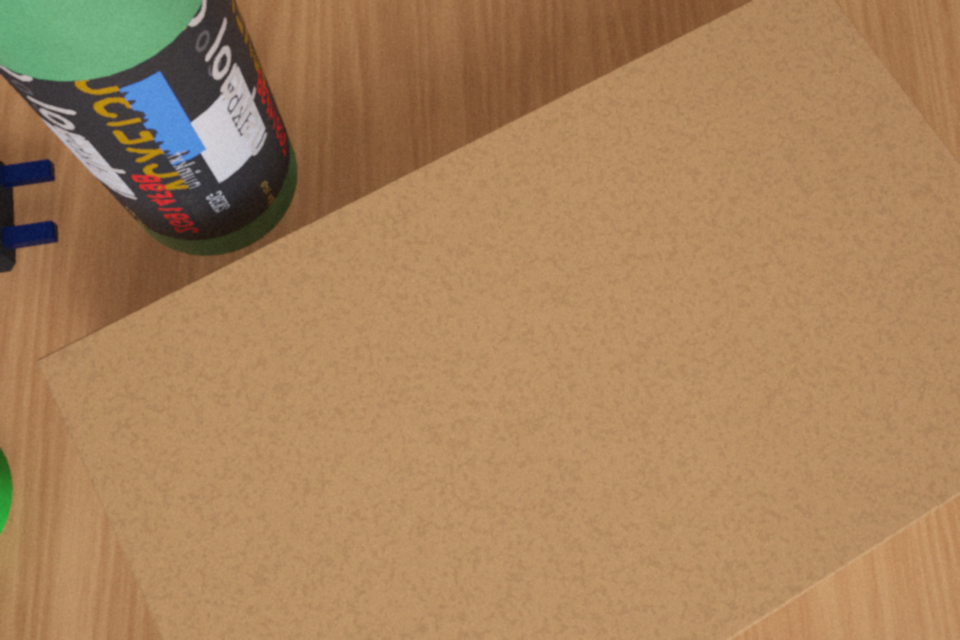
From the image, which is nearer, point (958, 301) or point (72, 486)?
point (958, 301)

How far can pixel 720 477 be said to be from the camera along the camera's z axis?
0.769ft

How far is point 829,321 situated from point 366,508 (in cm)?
13.6

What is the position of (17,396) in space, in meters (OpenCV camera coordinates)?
(-0.148, 0.025, 0.286)

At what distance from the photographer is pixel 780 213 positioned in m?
0.255

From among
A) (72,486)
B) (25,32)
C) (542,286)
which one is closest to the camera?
(25,32)

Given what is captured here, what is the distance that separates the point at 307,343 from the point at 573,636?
10.3 cm

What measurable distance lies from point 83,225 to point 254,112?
9.3cm

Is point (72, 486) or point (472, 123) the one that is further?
point (472, 123)

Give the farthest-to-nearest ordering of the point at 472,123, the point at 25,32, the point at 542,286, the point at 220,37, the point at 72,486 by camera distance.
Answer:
the point at 472,123 > the point at 72,486 > the point at 542,286 > the point at 220,37 > the point at 25,32

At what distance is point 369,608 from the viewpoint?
0.223 m

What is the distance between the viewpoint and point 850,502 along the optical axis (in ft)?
0.766

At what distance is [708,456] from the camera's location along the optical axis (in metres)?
0.236

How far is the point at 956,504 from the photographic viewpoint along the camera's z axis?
0.284m

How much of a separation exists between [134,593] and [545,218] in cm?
16.7

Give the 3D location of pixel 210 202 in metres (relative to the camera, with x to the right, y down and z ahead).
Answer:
(-0.079, -0.035, 0.262)

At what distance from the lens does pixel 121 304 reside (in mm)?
295

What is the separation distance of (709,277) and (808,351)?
0.033 m

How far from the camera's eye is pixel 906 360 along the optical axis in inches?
9.61

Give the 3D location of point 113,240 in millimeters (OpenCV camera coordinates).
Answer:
(-124, -27, 301)

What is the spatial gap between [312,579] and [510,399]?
68 mm

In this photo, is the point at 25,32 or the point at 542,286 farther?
the point at 542,286

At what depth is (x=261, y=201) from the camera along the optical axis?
282 millimetres
